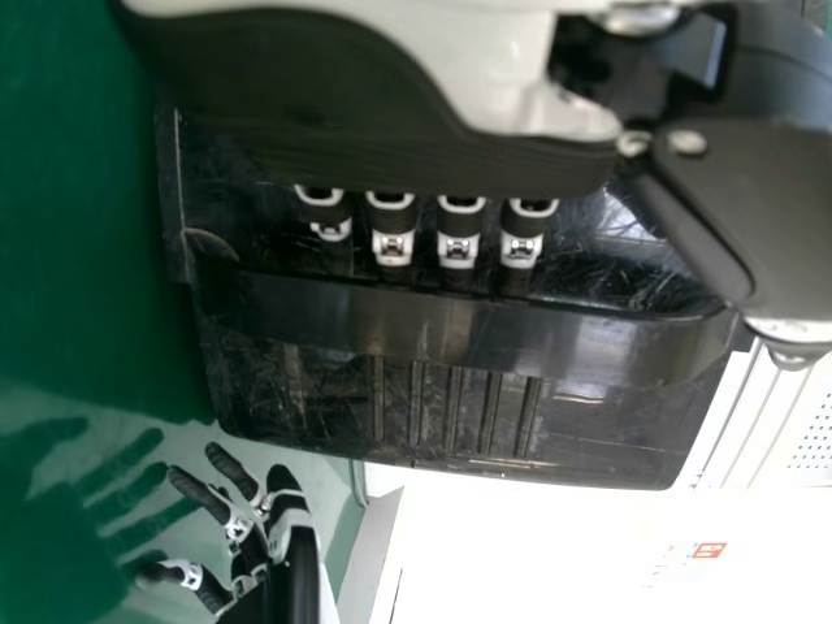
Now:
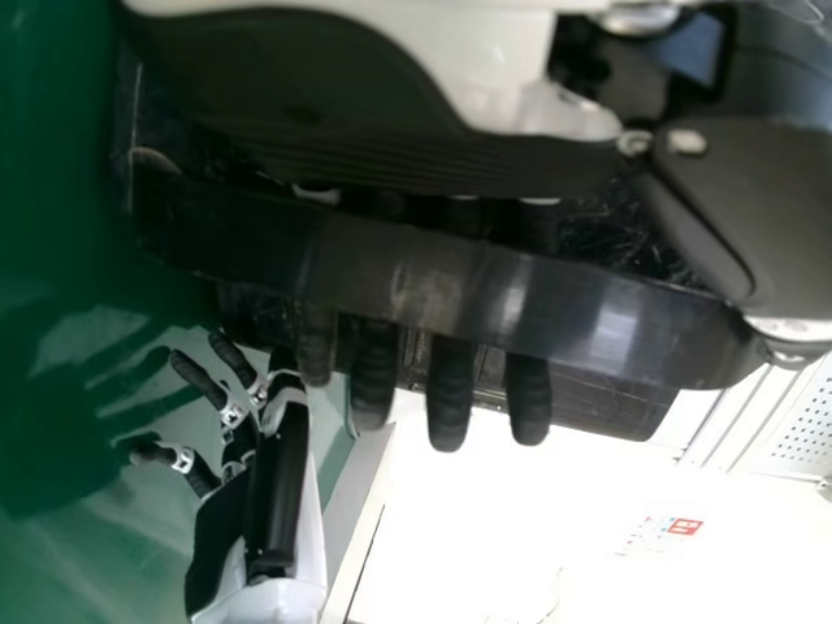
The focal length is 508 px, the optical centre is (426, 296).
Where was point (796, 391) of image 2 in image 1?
[804, 401]
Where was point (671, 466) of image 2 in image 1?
[688, 493]
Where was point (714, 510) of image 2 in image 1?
[735, 531]
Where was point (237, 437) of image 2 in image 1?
[244, 549]
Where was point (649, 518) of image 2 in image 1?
[672, 547]
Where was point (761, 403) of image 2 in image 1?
[770, 419]
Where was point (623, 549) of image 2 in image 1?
[649, 580]
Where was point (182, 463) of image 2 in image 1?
[191, 580]
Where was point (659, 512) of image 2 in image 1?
[681, 539]
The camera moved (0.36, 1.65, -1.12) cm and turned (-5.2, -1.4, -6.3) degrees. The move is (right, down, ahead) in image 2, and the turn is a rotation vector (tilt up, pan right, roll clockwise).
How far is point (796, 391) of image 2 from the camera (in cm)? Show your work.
Match in image 1: (804, 401)
Lens distortion: too large to triangulate
Depth by eye ≈ 52.3 cm
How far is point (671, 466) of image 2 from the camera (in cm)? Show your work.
Match in image 1: (688, 493)
Lens distortion: too large to triangulate
Depth by eye ≈ 62.1 cm
